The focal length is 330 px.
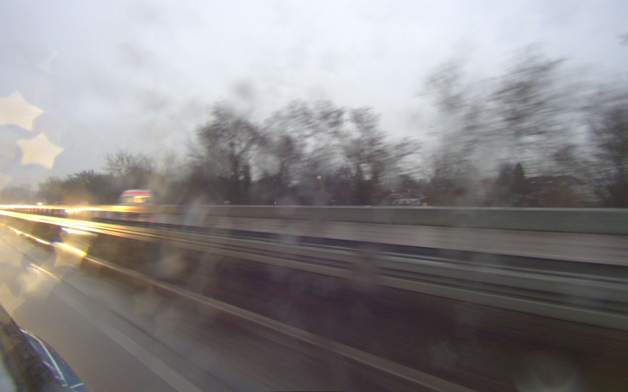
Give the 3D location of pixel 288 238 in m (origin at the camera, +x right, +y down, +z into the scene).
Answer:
(-0.68, 1.45, 11.08)

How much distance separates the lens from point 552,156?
15.7m

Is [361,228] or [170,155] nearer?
[361,228]

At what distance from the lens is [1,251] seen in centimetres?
1013

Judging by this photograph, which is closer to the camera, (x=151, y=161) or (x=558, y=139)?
(x=558, y=139)

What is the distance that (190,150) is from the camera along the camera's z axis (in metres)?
42.2

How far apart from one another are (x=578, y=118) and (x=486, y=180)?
698 centimetres

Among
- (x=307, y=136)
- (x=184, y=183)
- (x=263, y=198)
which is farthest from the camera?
(x=184, y=183)

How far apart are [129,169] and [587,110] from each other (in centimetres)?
5046

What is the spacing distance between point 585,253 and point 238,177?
119 feet

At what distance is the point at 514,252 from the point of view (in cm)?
323

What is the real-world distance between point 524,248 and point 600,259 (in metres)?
0.64

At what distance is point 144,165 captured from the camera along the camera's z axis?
47.6m

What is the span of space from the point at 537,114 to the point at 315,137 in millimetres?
16705

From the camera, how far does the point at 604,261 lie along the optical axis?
2.87 metres

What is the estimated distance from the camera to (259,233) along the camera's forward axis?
12892mm

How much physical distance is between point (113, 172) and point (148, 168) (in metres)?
14.7

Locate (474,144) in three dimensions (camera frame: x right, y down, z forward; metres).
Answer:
(10.89, -3.24, 21.54)

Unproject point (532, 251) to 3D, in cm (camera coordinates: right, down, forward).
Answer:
(205, 51, 300)

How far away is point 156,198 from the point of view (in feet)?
94.1

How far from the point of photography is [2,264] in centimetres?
782

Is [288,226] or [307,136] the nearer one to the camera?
[288,226]

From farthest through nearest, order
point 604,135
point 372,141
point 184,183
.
point 184,183, point 372,141, point 604,135
